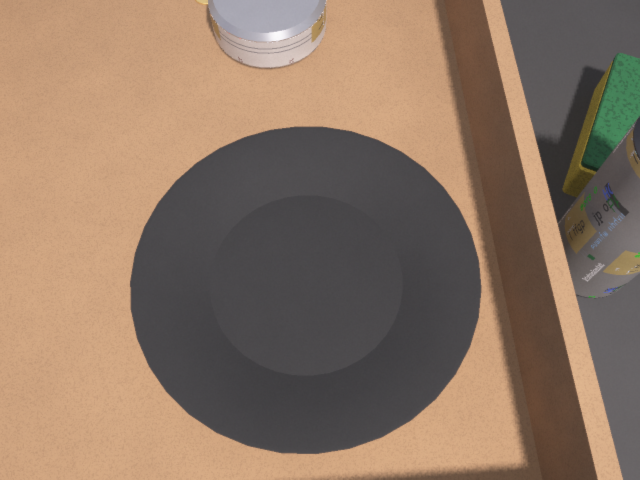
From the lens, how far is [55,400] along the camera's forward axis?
35.5cm

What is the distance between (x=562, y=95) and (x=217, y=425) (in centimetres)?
32.8

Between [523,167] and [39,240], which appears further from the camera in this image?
[39,240]

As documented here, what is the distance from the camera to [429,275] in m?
0.376

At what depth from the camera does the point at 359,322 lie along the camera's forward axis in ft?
1.213

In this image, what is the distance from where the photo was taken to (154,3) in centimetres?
48.4

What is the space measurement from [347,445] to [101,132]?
270 millimetres

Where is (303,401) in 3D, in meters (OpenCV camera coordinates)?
(-0.009, 0.090, 0.344)

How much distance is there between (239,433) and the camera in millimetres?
330

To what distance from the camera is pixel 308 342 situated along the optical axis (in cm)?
36.5

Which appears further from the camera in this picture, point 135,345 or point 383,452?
point 135,345

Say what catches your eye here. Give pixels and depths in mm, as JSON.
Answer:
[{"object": "plate", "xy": [305, 290], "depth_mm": 378}]

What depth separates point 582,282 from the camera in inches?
14.32

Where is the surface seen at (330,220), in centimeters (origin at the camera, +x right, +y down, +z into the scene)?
(0.7, -1.3, 39.8)

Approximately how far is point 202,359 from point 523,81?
30.0cm

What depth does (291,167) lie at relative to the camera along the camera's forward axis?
0.408 m

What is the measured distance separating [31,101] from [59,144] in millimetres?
45

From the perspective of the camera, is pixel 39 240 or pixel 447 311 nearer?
pixel 447 311
